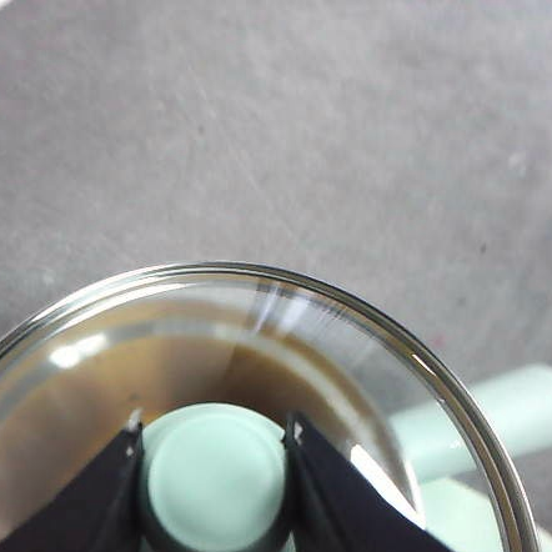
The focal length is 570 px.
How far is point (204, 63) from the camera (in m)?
0.531
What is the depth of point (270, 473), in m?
0.104
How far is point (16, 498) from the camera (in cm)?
15.3
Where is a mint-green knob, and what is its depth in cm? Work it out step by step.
Position in the image: (212, 486)
Endpoints: (140, 493), (285, 490)
Span in pixels = √((285 − 140)² + (493 − 490)²) = 145 px
Physical span ≈ 2.6 cm
Depth = focal length × physical span ÷ span in pixels = 570 × 2.6 ÷ 145 = 10.2 cm
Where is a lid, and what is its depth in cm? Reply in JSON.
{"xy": [157, 340], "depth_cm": 17.2}
